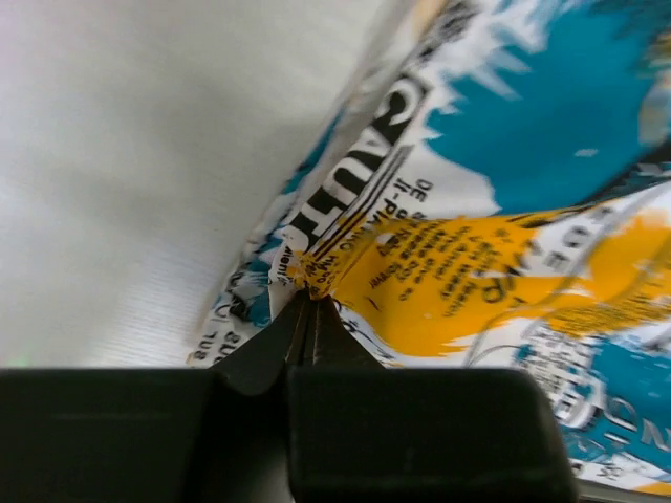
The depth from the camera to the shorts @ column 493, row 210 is 13.2 cm.
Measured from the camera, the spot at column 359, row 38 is 10.0 cm away.
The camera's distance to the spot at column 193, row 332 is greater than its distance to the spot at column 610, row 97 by 7.0 cm.
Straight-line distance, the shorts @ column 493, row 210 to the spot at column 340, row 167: 5.2 cm.
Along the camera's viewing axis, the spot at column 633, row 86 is 10.8 cm out.
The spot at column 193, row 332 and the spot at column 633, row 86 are 17.6 cm apart.
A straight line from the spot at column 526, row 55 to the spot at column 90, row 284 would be 16.1 cm long.
